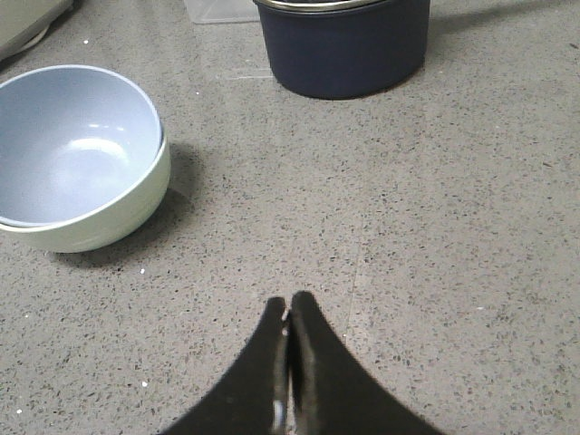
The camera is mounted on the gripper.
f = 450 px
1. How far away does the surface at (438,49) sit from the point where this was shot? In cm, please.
45.4 centimeters.
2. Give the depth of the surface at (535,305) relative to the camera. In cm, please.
25.2 centimeters.
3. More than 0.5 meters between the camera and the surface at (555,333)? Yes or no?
No.
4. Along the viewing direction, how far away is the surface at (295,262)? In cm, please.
29.8 centimeters.
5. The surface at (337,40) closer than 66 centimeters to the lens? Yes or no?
Yes.
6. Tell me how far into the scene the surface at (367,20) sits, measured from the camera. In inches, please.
14.2 inches.
